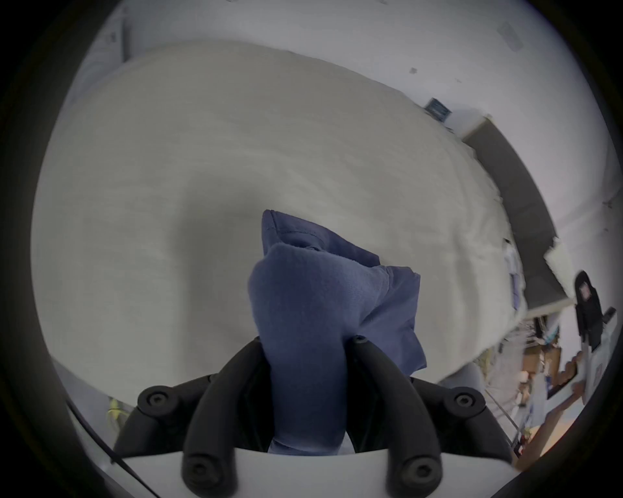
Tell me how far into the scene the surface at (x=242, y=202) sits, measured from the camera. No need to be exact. 163 mm
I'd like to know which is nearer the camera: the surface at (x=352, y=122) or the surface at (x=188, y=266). the surface at (x=188, y=266)
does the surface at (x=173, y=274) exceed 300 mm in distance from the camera no
